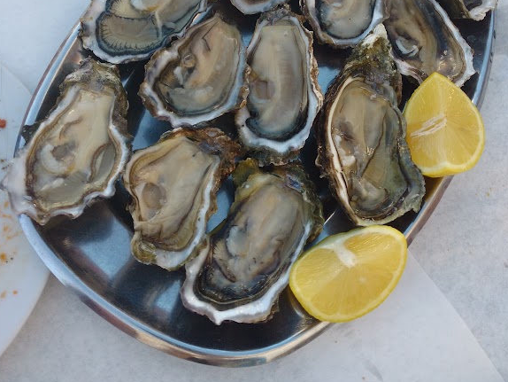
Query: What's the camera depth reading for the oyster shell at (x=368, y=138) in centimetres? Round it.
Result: The camera is 53 centimeters from the oyster shell at (x=368, y=138).
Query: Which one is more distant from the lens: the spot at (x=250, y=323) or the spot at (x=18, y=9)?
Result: The spot at (x=18, y=9).
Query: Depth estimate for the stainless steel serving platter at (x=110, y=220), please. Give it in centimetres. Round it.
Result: About 50 centimeters from the camera.
